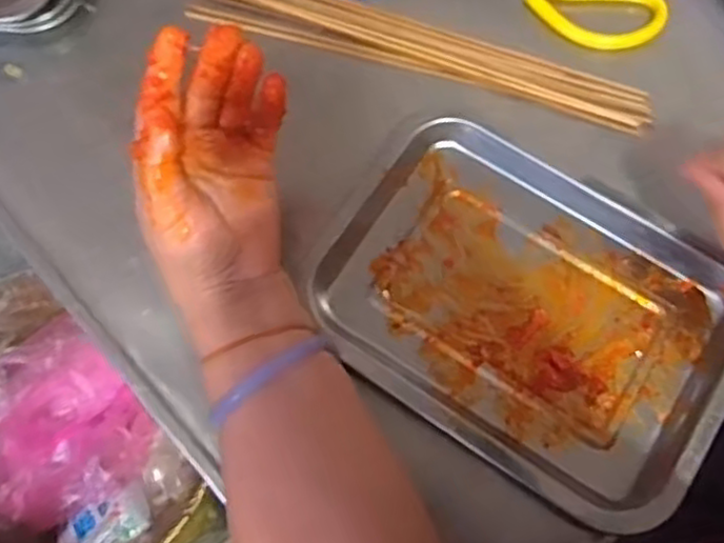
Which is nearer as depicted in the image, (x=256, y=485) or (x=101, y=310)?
(x=256, y=485)

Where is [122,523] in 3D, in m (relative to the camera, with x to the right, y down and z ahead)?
(-0.214, 0.225, 0.711)

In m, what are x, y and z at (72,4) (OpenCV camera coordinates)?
(-0.214, -0.199, 0.560)

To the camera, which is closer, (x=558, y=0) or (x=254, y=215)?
(x=254, y=215)

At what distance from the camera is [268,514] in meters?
0.382

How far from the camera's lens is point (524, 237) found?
0.487m

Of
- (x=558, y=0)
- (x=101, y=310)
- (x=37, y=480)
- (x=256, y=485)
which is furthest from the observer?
(x=37, y=480)

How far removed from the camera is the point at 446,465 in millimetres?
467

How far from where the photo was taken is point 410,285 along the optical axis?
480mm

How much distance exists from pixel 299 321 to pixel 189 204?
3.53 inches

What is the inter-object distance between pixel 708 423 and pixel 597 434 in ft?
0.204

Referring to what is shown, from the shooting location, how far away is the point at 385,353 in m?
0.466

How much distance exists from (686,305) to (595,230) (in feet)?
0.239

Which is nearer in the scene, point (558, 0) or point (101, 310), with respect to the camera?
point (101, 310)

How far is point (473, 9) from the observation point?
22.39 inches

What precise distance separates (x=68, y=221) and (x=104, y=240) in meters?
0.026

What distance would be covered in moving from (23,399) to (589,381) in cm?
52.0

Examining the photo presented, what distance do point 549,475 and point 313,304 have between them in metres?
0.171

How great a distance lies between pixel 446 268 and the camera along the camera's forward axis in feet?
1.587

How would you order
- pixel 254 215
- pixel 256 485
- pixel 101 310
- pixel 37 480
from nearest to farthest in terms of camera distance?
1. pixel 256 485
2. pixel 254 215
3. pixel 101 310
4. pixel 37 480

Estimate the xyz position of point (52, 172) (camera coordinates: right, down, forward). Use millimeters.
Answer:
(-211, -69, 527)

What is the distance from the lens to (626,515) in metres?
0.419

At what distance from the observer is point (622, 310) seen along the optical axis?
1.537ft
